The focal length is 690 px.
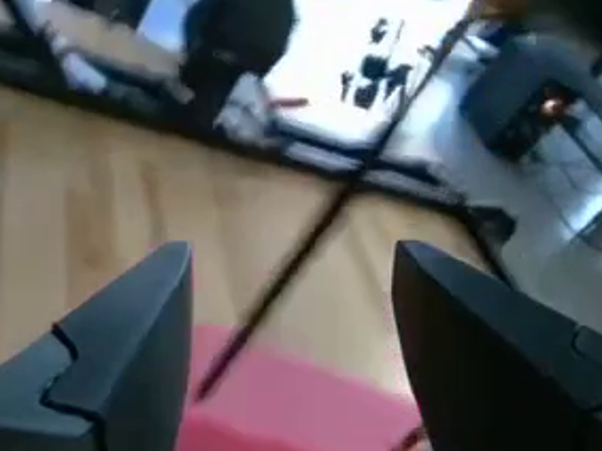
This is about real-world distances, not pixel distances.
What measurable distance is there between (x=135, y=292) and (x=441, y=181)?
812 mm

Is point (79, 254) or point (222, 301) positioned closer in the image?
point (79, 254)

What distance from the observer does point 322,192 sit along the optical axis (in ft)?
2.412

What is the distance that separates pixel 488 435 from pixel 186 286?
0.041 m

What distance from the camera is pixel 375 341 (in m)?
0.602

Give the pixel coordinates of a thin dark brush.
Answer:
(311, 249)

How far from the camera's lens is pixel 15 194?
0.491 meters

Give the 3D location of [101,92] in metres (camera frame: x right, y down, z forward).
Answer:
(-0.181, -0.120, 0.605)

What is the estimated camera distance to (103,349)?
0.227 feet

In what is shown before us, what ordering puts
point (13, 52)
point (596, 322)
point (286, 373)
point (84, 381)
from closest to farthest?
point (84, 381)
point (286, 373)
point (13, 52)
point (596, 322)

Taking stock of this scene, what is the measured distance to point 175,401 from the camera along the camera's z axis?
9.0 centimetres

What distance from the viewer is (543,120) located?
3.666 metres

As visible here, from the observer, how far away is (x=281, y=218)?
2.162 feet

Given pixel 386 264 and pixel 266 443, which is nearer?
pixel 266 443

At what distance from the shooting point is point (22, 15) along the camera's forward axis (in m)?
0.536

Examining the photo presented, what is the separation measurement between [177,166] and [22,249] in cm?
19.8

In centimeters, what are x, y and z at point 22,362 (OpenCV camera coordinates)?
(-2.7, 1.3, 6.6)

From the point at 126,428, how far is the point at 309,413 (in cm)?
45.0
